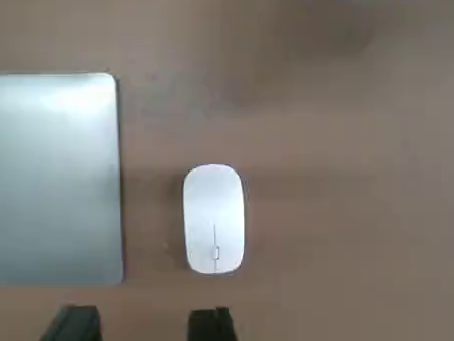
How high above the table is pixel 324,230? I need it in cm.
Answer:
0.0
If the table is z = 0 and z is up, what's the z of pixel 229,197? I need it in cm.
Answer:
1.5
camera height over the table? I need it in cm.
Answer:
38.9
